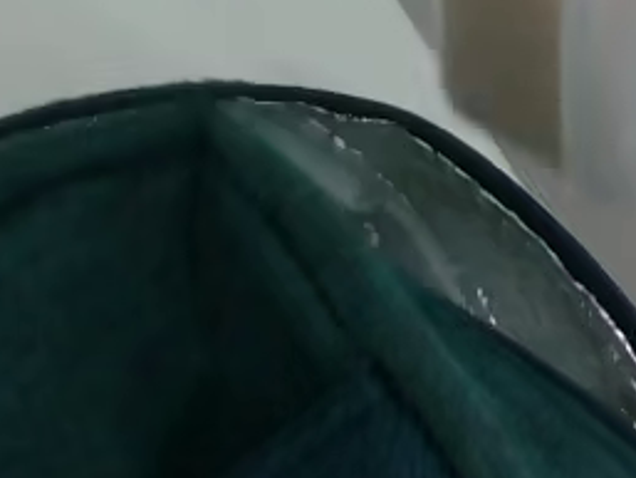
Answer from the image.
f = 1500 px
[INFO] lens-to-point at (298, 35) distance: 74.0 cm.
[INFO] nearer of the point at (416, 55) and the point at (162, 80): The point at (162, 80).
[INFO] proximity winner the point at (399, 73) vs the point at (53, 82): The point at (53, 82).
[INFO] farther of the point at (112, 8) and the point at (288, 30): The point at (288, 30).
